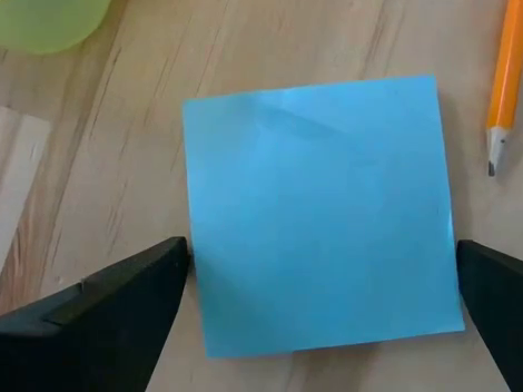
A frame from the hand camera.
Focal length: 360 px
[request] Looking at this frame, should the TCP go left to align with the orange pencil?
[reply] no
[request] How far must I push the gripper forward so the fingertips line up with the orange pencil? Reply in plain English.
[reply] The approach-axis offset between the TCP and the orange pencil is 22 millimeters.
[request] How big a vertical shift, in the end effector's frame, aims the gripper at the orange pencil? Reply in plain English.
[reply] Measured in the wrist cam image, the orange pencil's vertical distance from the end effector's aim line is 50 millimeters up.
